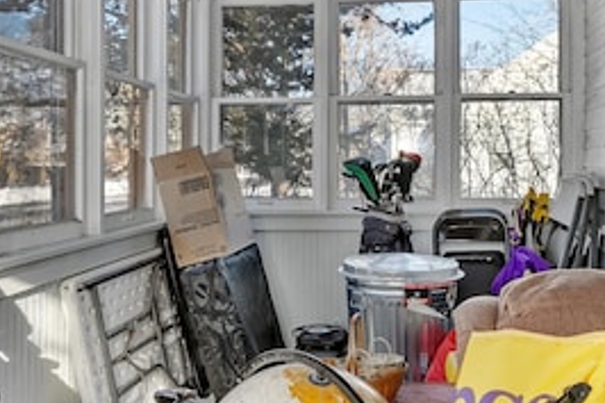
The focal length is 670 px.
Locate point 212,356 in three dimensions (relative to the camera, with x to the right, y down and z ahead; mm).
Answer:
(-492, 860, 3787)

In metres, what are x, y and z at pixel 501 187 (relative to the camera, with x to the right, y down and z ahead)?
(1.38, -0.09, 4.59)

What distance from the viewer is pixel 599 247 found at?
4156mm

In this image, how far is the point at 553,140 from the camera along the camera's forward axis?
457cm

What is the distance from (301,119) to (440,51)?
1.08 meters

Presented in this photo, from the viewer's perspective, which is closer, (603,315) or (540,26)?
(603,315)

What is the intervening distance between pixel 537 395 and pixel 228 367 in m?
2.96

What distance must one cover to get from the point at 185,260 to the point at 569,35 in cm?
293

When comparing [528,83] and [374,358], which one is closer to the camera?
[374,358]

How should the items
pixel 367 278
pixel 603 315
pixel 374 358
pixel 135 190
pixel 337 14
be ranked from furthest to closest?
1. pixel 337 14
2. pixel 135 190
3. pixel 367 278
4. pixel 374 358
5. pixel 603 315

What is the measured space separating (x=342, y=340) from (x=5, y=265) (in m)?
1.44

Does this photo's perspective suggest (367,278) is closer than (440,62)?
Yes

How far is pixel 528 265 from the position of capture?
3.62 meters

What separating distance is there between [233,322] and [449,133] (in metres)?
1.94

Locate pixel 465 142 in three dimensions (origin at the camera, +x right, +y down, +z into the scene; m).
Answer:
(1.13, -0.41, 4.61)

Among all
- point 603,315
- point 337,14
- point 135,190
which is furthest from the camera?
point 337,14

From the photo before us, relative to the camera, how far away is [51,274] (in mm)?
2826

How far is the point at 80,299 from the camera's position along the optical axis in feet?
9.57

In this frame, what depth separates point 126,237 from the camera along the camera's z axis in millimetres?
3576

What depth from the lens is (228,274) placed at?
3.94m

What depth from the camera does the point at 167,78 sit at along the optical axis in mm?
4160

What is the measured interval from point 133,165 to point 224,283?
873 mm

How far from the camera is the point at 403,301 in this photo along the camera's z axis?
304 centimetres
